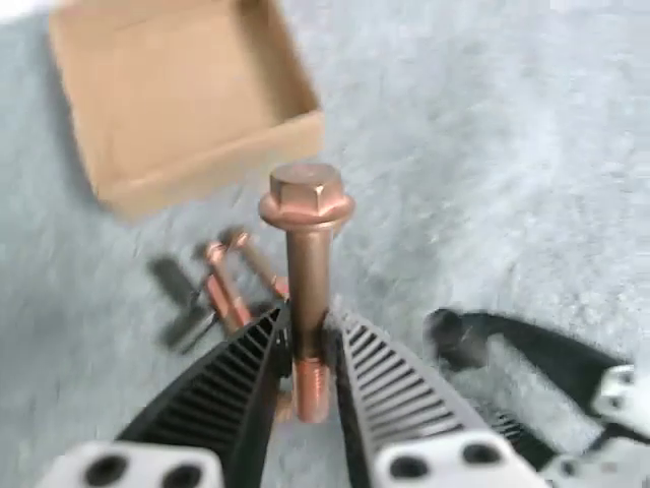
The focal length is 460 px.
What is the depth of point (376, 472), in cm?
7.0
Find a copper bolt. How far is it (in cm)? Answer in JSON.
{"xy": [215, 251], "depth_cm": 33.0}
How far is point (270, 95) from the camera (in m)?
0.36
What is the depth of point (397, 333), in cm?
31.5
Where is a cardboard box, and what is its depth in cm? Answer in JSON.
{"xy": [190, 94], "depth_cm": 36.0}
